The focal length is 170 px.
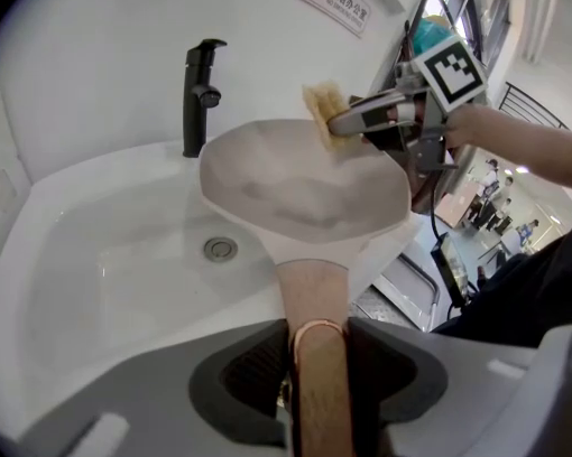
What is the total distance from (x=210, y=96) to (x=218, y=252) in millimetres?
239

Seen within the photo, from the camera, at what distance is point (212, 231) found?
1.073 ft

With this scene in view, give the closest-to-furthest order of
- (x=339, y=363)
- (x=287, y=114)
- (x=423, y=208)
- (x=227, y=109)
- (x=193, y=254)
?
(x=339, y=363)
(x=193, y=254)
(x=227, y=109)
(x=287, y=114)
(x=423, y=208)

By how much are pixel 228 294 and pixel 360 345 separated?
0.220 meters

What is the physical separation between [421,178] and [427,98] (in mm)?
373

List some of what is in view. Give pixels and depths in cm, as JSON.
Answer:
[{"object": "drain", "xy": [218, 249], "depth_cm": 30.3}]

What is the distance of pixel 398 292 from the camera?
0.795 metres

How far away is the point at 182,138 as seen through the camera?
1.070 feet

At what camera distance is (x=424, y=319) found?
0.686 m

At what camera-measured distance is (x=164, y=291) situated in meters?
0.224

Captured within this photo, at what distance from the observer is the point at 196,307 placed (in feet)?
0.721

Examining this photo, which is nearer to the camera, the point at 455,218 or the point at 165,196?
the point at 165,196

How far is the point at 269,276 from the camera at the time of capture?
28.1 cm

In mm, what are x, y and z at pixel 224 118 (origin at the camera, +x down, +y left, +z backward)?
(-258, 149, -358)

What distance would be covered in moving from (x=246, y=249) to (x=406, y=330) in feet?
0.949

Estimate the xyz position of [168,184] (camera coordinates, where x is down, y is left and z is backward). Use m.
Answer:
(-0.073, 0.192, -0.252)

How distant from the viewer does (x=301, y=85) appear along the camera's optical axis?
38.2cm

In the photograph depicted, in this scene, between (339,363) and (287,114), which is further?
(287,114)
